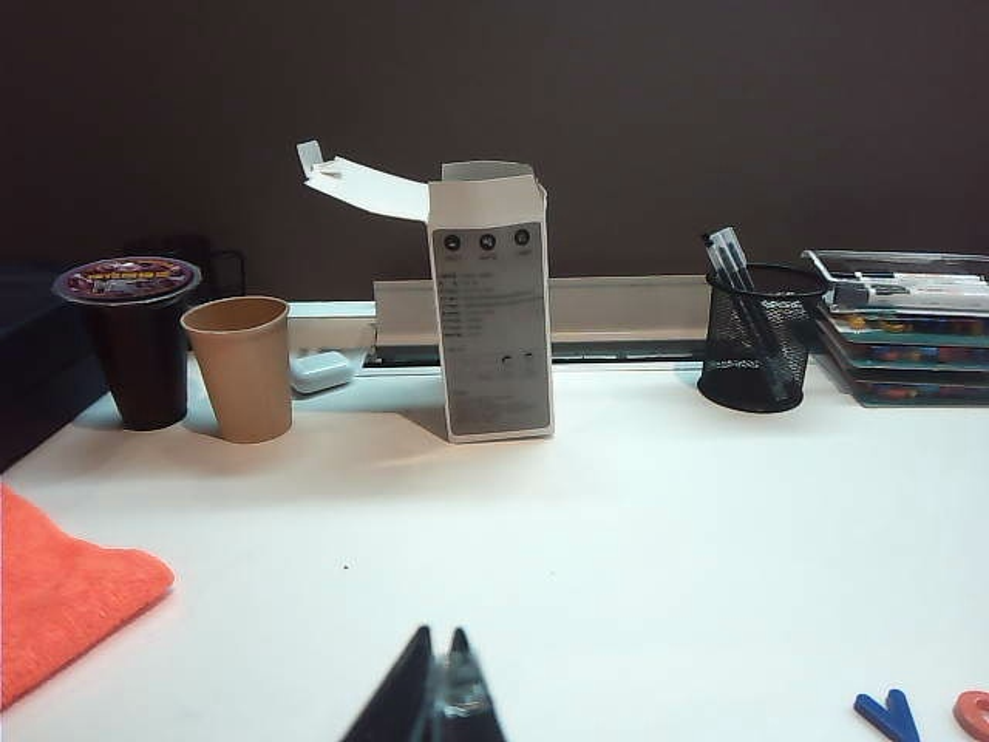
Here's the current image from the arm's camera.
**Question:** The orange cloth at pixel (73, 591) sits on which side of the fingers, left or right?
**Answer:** left

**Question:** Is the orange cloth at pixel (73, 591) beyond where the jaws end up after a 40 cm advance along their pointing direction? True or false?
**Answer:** false

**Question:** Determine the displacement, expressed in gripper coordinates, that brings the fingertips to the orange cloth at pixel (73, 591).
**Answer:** 21.4 cm to the left, then 19.2 cm down, then 19.3 cm forward

